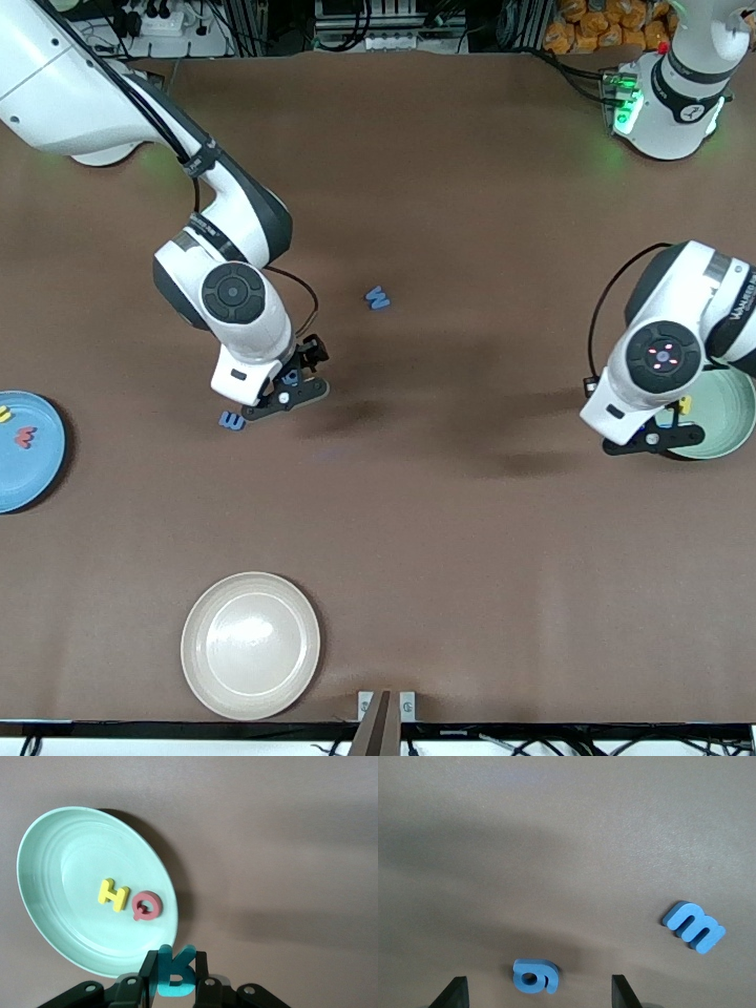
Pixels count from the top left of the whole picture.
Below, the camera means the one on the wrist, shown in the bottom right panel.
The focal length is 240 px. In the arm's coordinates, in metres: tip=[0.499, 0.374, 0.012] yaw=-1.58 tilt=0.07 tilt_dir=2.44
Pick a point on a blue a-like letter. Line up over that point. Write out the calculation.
Blue a-like letter: pixel (535, 976)
Going straight down, the gripper lands at: (541, 971)
Gap right in the picture ≈ -0.005 m
Gap up in the picture ≈ -0.007 m
Picture right, in the arm's axes = (cos(yaw), sin(yaw)) = (cos(-1.58), sin(-1.58)) = (-0.009, -1.000)
Picture up, in the arm's axes = (-sin(yaw), cos(yaw)) = (1.000, -0.009)
Move = gap right × picture right + gap up × picture up = -0.005 × (-0.009, -1.000) + (-0.007) × (1.000, -0.009) = (-0.007, 0.005) m
New position = tip + move = (0.499, 0.374) + (-0.007, 0.005) = (0.492, 0.379) m
Distance to move = √((-0.007)² + 0.005²) = 0.009 m
Lined up already (within 0.02 m)? 0.009 < 0.02, so yes
